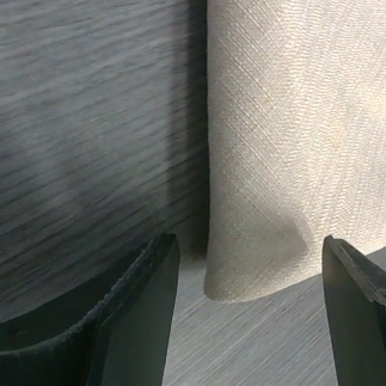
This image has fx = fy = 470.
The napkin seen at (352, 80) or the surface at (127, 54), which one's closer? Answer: The surface at (127, 54).
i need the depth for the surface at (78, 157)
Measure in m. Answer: 0.133 metres.
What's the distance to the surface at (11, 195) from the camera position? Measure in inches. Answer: 4.9 inches.
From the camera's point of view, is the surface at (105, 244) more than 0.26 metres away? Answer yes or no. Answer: No.
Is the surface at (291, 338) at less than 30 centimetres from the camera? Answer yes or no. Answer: Yes.
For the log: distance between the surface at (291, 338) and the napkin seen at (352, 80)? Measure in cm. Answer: 11.8 centimetres.
